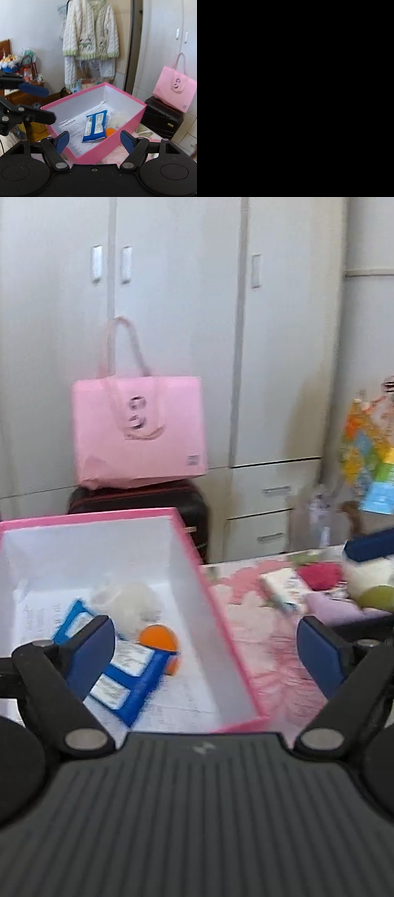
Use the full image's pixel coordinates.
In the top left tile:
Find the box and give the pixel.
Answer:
(100,153)

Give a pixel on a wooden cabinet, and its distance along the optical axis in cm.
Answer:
[21,97], 97.7 cm

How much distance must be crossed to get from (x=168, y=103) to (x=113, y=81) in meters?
0.772

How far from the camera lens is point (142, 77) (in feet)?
3.243

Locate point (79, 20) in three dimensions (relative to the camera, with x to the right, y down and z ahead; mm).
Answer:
(-147, -651, 766)

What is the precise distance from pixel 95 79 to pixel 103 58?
0.277 meters

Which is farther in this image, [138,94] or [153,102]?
[138,94]

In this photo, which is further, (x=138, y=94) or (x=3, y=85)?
(x=138, y=94)

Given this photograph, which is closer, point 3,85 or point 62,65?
point 3,85

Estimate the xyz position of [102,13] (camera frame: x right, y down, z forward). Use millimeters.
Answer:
(49, -805, 844)

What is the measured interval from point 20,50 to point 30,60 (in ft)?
0.691

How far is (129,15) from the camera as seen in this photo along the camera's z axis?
88.2 centimetres

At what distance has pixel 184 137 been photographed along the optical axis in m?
0.835

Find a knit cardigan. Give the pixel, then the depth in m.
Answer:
[91,38], 0.886 m

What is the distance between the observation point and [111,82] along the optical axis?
4.588 ft

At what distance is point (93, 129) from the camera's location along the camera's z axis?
1.178 feet

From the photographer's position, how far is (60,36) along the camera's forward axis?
1267 millimetres

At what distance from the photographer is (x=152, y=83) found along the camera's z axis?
3.063 feet

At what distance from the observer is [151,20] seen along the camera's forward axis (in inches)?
27.42

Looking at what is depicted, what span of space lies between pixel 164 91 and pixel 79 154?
29.46 inches
